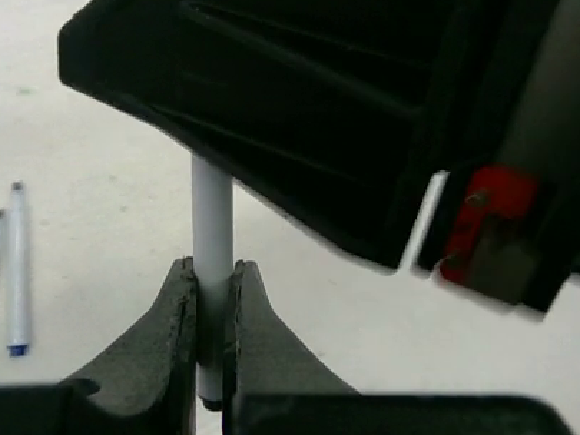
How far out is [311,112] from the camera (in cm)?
8.2

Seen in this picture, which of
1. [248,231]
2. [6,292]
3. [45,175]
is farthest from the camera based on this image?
[248,231]

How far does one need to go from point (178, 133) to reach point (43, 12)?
27.5 centimetres

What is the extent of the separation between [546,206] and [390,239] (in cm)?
2.1

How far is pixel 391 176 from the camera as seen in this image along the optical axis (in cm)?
7.8

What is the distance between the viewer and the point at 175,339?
3.63 inches

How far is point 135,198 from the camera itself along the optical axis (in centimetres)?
31.2

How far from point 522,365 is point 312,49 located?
369 millimetres

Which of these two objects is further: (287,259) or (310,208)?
(287,259)

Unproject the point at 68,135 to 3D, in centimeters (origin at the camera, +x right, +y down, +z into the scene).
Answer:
(-12.5, -4.6, 30.6)

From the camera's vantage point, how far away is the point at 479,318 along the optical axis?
0.39m

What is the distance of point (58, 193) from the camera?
0.969 feet

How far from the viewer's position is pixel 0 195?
0.930ft

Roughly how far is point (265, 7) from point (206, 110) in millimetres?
22

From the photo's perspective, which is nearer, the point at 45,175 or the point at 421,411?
the point at 421,411

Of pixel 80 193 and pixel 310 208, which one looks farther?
pixel 80 193

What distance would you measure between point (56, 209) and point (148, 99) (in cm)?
21.7

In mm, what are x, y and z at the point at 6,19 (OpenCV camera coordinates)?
(-165, -115, 308)

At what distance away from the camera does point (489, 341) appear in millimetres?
386

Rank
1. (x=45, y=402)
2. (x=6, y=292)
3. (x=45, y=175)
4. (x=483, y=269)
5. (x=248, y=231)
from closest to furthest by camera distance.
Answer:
1. (x=45, y=402)
2. (x=483, y=269)
3. (x=6, y=292)
4. (x=45, y=175)
5. (x=248, y=231)

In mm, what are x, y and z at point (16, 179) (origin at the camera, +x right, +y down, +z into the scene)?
(-146, -20, 288)

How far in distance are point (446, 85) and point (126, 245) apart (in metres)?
0.27

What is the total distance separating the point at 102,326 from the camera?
0.945 feet
